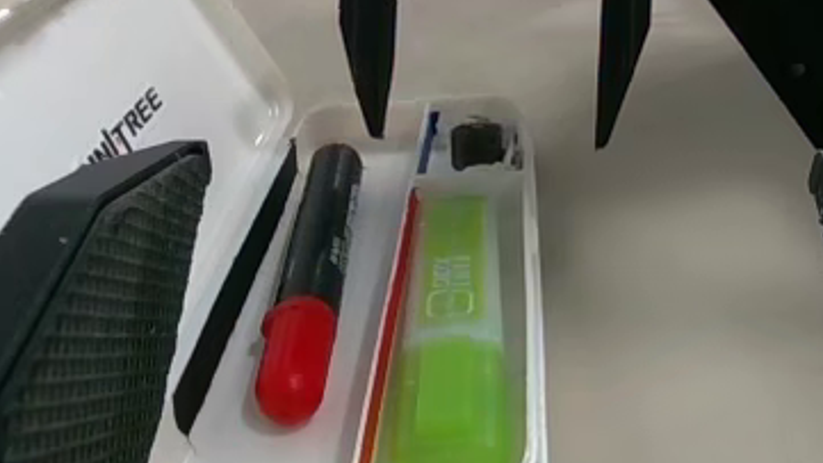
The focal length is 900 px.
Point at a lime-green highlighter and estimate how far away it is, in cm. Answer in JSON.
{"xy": [447, 404], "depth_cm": 20.1}
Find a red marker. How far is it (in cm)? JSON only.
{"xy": [292, 379], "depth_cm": 21.6}
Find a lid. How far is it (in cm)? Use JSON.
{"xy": [119, 55], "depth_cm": 27.2}
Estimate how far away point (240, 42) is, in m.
0.341
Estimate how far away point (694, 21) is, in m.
0.450
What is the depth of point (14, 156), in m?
0.214
